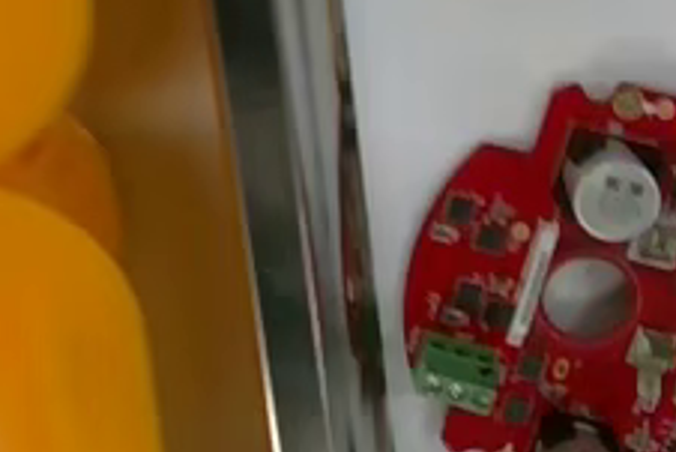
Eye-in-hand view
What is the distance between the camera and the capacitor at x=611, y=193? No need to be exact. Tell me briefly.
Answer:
From where the picture was taken, the capacitor at x=611, y=193 is about 0.22 metres away.
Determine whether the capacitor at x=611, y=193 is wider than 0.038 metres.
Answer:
nope
